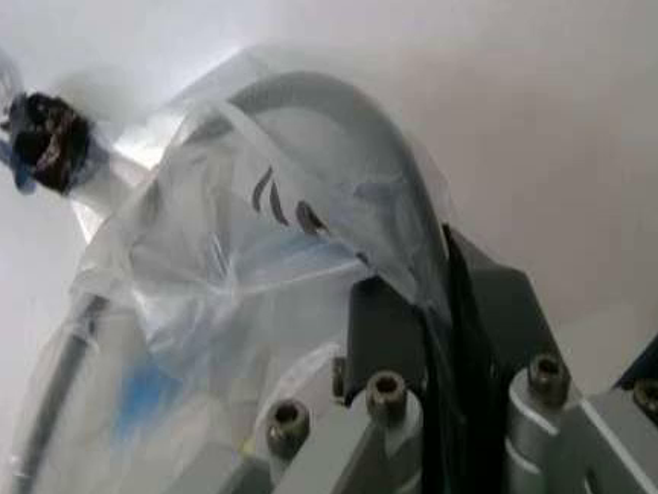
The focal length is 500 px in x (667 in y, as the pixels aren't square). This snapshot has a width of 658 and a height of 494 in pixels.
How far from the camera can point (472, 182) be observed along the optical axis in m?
0.424

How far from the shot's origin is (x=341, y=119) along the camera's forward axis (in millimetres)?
135

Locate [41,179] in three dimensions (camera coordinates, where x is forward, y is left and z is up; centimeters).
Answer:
(40.4, 22.2, 3.9)

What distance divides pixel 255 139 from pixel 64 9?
33.6cm

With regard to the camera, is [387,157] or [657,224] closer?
[387,157]

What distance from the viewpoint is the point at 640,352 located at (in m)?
0.466

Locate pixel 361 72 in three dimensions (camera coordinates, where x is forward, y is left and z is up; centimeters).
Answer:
(40.2, -2.7, 10.6)

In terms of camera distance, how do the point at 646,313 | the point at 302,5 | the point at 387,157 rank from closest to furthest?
1. the point at 387,157
2. the point at 302,5
3. the point at 646,313

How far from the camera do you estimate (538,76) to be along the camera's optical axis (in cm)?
39.4

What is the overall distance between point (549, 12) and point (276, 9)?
21.6cm

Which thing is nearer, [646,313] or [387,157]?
[387,157]

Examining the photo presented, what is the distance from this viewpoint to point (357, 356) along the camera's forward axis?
3.76 inches

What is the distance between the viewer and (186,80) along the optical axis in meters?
0.411

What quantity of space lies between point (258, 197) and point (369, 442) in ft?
0.277

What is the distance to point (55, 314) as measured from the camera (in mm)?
485

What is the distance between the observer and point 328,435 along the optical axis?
0.075m

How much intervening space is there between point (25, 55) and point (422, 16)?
0.317 metres

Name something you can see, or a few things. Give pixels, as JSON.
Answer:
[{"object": "bag", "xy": [218, 249]}]
